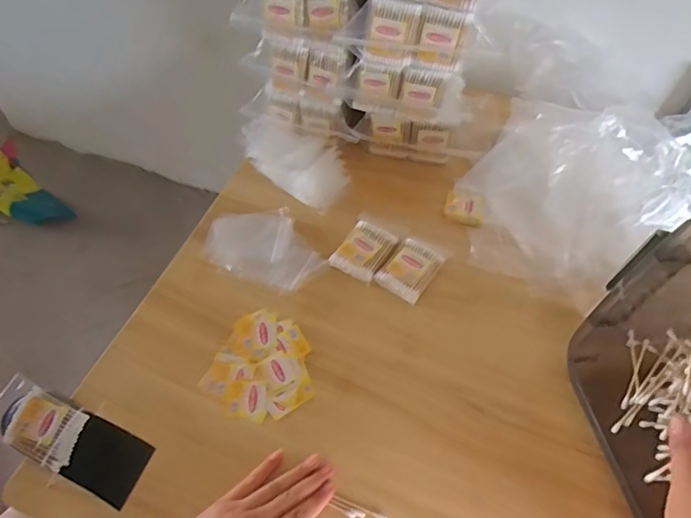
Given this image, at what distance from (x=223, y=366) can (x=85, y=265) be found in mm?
939

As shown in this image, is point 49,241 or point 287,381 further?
point 49,241

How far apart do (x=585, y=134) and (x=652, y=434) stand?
12.27 inches

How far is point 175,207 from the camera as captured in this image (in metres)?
1.235

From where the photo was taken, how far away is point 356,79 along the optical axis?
2.078 ft

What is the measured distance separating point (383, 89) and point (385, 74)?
0.020m

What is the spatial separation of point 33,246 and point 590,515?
1.335 meters

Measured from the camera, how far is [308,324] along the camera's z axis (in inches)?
22.76

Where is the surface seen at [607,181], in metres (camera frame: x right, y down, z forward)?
(0.292, -0.087, 0.574)

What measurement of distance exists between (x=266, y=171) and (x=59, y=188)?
0.894 m

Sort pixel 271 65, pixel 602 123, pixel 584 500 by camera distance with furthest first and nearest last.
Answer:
pixel 271 65 > pixel 602 123 > pixel 584 500

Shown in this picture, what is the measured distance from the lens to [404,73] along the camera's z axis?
60.8 centimetres

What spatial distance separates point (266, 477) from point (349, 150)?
44.1 cm

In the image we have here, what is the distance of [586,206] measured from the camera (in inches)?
22.94

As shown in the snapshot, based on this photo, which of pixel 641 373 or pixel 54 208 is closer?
pixel 641 373

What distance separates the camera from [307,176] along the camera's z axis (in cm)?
65.5

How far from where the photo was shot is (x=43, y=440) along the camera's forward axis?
1.615ft

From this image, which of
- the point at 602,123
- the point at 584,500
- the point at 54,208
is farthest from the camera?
the point at 54,208

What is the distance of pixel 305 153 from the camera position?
2.179ft

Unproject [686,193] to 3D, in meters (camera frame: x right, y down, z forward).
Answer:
(0.372, -0.072, 0.568)

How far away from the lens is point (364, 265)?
59.9cm

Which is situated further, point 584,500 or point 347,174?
point 347,174

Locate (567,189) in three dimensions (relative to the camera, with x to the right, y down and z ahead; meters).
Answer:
(0.255, -0.080, 0.589)
